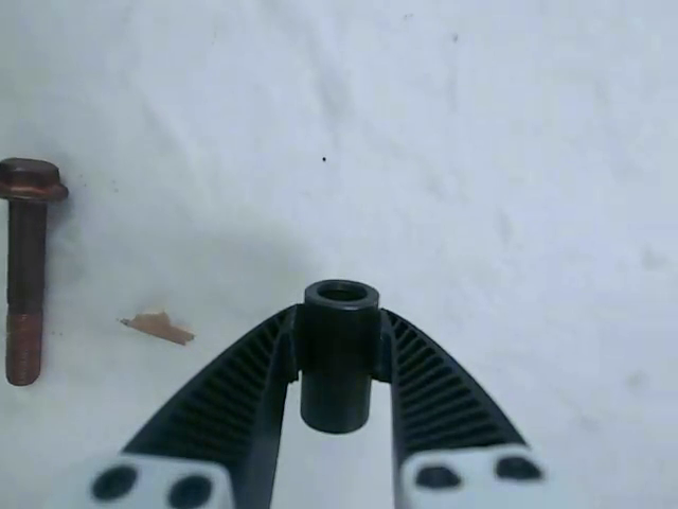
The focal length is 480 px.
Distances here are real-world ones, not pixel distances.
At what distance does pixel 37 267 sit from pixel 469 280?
14.6 cm

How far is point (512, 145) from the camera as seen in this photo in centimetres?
16.1

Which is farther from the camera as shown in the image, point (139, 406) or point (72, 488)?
point (139, 406)

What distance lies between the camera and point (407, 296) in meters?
0.171

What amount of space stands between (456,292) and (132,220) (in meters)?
0.114

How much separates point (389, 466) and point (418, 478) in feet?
0.394

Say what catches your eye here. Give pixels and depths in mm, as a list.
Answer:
- loose bolt (24,270): 156 mm
- black sleeve (340,366): 122 mm

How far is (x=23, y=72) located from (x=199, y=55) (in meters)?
0.056

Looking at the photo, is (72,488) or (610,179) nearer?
(72,488)

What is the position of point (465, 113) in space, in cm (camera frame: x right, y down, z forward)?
(3.8, -4.6, 15.8)

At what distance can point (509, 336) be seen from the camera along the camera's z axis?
0.176 metres

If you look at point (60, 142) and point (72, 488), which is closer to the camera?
point (72, 488)

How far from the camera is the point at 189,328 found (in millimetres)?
169

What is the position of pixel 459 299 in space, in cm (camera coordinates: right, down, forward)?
(3.9, 1.6, 17.2)

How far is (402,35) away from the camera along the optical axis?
0.152m

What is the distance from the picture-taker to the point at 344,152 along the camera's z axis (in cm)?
15.9

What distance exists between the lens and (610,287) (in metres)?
0.173

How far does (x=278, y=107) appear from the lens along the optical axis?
6.11 inches
